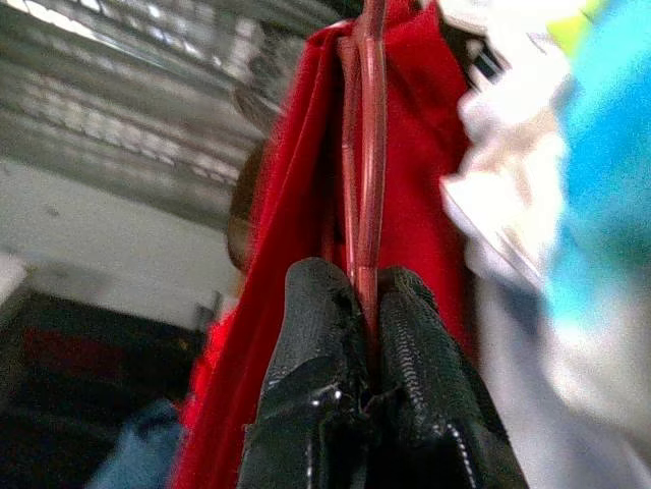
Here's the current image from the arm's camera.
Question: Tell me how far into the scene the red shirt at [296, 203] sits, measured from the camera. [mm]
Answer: 130 millimetres

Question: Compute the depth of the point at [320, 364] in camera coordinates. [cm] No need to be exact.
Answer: 6 centimetres

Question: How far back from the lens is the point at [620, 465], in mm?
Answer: 128 millimetres

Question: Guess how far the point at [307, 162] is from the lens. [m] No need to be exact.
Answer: 0.13 metres

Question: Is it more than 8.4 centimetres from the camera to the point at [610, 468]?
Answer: Yes

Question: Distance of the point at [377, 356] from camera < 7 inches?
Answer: Yes

